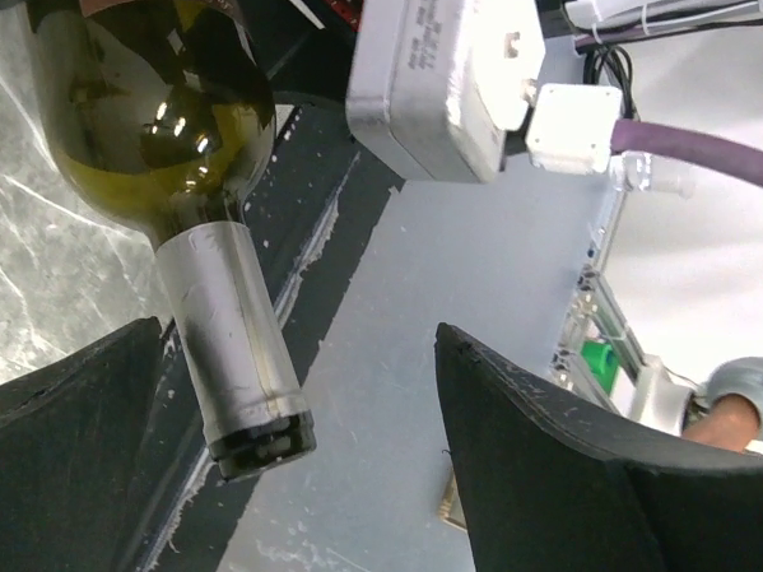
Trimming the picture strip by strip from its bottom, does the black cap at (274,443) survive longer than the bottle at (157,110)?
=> No.
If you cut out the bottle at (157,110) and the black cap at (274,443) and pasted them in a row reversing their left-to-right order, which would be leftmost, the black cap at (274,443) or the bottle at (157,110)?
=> The black cap.
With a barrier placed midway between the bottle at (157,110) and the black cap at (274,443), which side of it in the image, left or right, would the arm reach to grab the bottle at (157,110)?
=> Left.
